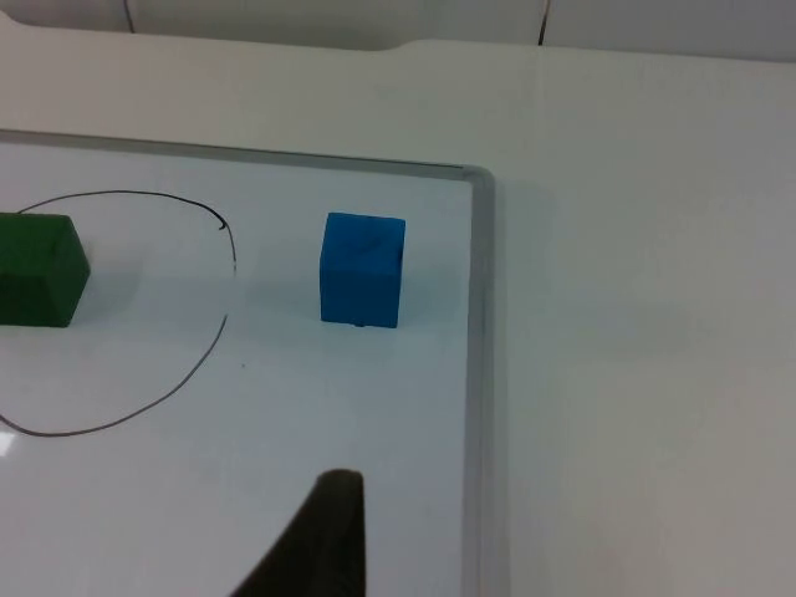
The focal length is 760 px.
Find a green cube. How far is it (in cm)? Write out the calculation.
Location: (45, 270)
Edges: (44, 215), (44, 326)
Size in pixels = 326 - 215 = 111 px
True size ≈ 6.7 cm
Depth = focal length · true size / size in pixels = 760 · 6.7 / 111 = 45.9 cm
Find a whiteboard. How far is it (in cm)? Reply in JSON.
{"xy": [167, 503], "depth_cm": 39.8}
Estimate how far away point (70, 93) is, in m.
0.643
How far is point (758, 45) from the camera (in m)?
0.714
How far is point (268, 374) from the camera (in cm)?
45.3
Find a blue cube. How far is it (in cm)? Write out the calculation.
Location: (363, 245)
Edges: (355, 325), (365, 217)
Size in pixels = √((365 - 355)² + (325 - 217)²) = 108 px
True size ≈ 6.8 cm
Depth = focal length · true size / size in pixels = 760 · 6.8 / 108 = 47.9 cm
